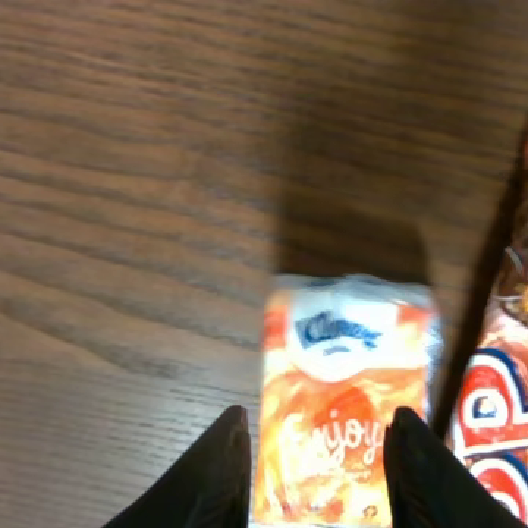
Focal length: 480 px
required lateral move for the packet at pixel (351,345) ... right
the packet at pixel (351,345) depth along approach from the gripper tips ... 1.7 inches
